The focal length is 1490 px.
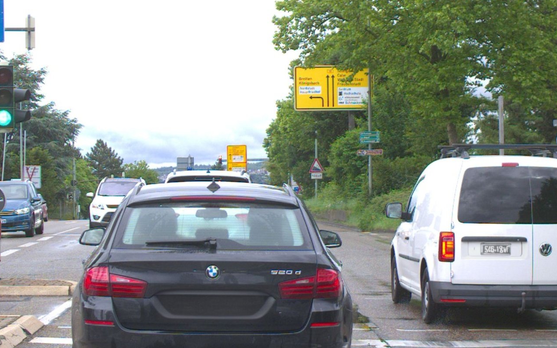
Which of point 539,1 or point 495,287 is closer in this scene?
point 495,287

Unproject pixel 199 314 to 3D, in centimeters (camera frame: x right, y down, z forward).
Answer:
(-47, 83, 887)

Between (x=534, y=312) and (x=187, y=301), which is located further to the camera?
(x=534, y=312)

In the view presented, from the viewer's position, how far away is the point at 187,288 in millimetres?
8798

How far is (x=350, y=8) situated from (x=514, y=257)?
3721 cm

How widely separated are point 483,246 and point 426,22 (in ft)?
128

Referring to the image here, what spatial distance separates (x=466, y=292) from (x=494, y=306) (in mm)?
355

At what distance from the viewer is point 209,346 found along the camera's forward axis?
342 inches

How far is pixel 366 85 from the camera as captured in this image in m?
67.5

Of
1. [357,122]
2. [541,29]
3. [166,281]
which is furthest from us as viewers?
[357,122]

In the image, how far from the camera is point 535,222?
1490 cm

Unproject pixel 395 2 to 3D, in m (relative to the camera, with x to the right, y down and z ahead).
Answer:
(4.22, -6.12, 53.90)

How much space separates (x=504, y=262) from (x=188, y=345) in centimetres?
680

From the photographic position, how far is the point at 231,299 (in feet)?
28.9

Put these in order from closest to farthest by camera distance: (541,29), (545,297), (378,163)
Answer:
(545,297)
(541,29)
(378,163)

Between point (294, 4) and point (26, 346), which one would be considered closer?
point (26, 346)

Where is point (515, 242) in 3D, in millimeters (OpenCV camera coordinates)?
(2348, 671, 14874)

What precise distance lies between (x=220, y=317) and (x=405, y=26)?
4594cm

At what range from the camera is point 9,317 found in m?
15.7

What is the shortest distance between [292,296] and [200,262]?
0.58 metres

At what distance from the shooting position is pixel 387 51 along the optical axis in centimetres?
5411

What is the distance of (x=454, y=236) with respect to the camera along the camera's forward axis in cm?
1500

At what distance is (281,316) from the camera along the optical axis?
8772 millimetres
